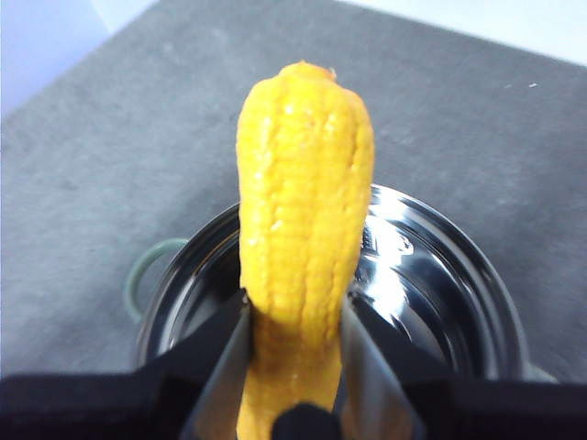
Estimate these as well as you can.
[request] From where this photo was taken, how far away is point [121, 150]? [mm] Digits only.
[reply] 556
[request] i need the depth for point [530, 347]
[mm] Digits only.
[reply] 346
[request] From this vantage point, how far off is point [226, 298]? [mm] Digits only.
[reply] 324
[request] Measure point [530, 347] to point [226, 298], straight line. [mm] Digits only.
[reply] 255
